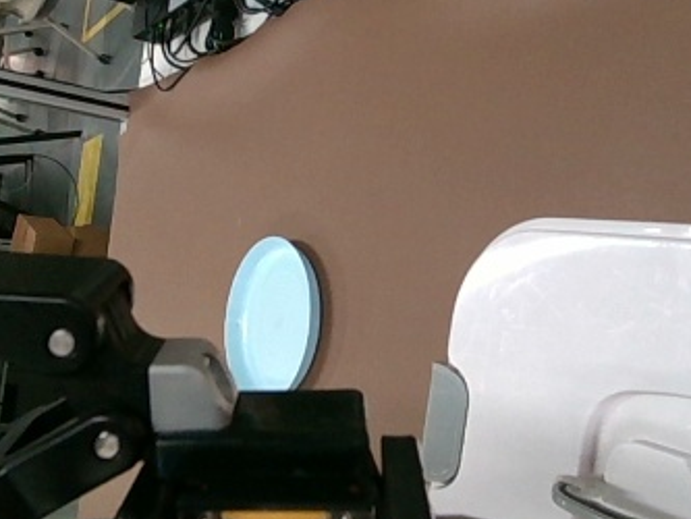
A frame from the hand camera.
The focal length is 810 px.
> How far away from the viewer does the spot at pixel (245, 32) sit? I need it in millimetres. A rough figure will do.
1064 millimeters.
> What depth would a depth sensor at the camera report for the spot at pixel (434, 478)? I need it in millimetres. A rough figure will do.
450 millimeters.
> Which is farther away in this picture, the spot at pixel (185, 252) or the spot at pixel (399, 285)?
The spot at pixel (185, 252).
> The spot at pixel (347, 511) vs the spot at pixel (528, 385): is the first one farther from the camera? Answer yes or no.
No.
